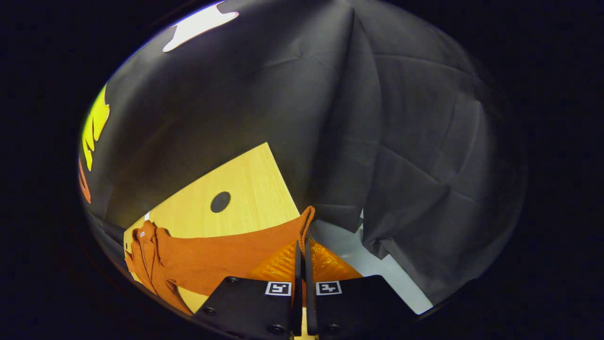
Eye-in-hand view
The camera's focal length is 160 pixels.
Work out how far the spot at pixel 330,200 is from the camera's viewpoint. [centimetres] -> 67.0 centimetres
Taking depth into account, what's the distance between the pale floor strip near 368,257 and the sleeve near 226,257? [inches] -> 30.7 inches
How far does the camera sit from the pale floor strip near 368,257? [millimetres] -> 655 millimetres
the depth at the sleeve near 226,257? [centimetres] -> 16.8 centimetres
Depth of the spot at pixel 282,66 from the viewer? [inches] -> 10.9 inches
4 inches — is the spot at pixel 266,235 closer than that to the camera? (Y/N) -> N
